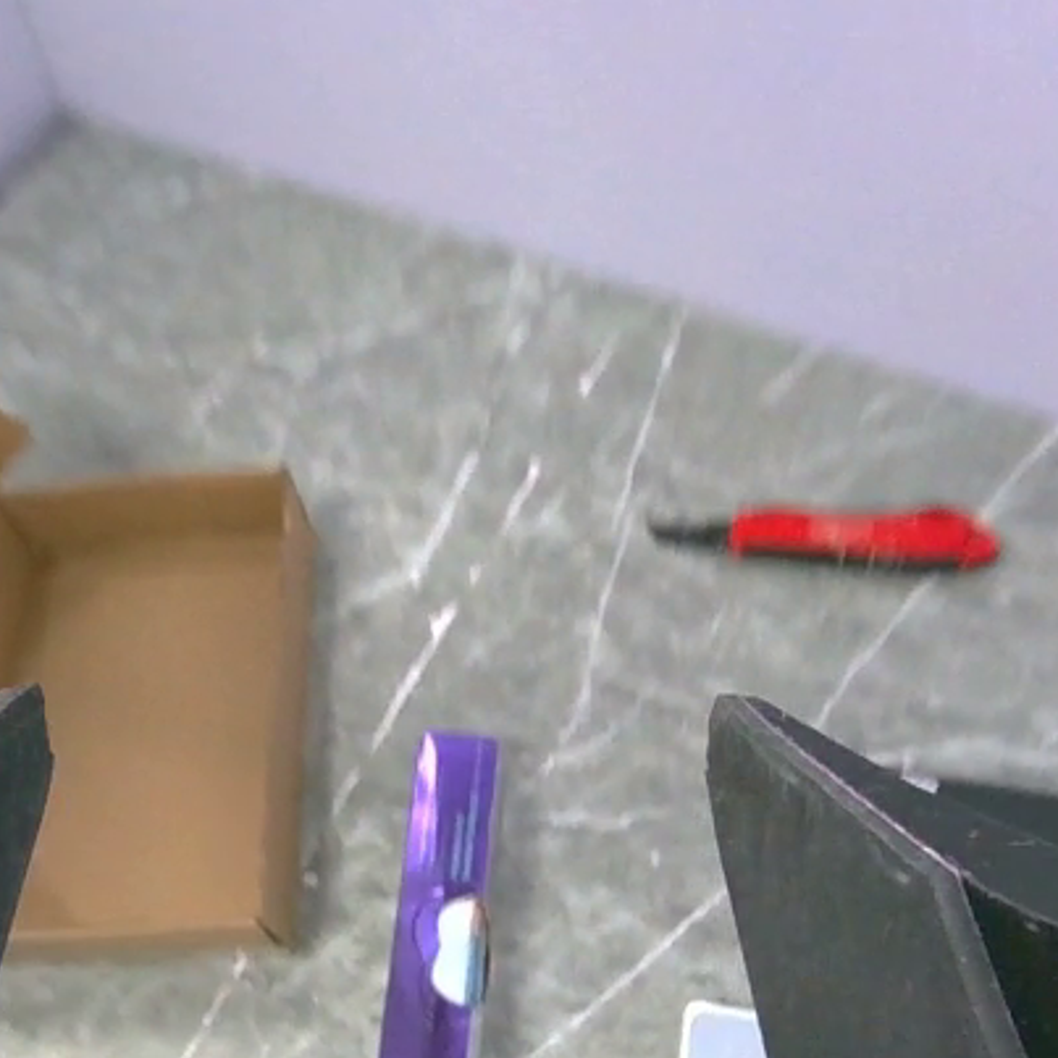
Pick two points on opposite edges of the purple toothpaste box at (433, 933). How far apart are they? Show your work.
Physical size: about 4.3 cm
Edges: (396, 929), (487, 941)
Size in the image = sqrt((487 - 396)^2 + (941 - 929)^2) = 92 px
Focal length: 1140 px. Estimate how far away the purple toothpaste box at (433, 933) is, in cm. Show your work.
Distance from the camera = focal length * physical size / size in the image = 1140 * 4.3 / 92 = 53.3 cm
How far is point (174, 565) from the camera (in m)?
0.71
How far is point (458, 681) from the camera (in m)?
0.65
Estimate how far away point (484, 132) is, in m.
0.74
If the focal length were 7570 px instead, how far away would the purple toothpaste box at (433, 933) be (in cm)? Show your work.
Distance from the camera = focal length * physical size / size in the image = 7570 * 4.3 / 92 = 353.8 cm
